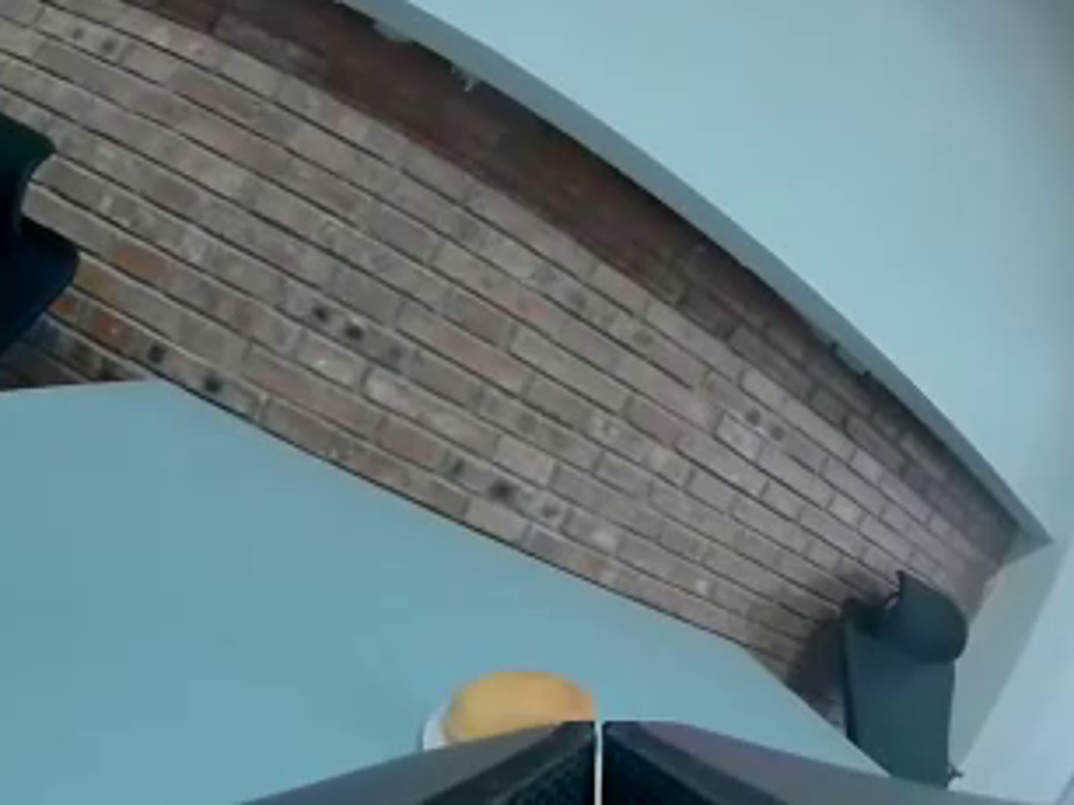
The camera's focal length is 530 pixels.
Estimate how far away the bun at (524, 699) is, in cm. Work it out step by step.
True span ≈ 9.0 cm
Edges: (446, 713), (587, 688)
Apparent span = √((587 - 446)² + (713 - 688)²) = 143 px
Depth = focal length × true span / apparent span = 530 × 9.0 / 143 = 33.4 cm
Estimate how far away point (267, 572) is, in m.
0.400
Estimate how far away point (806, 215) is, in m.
0.856
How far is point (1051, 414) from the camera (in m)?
1.204
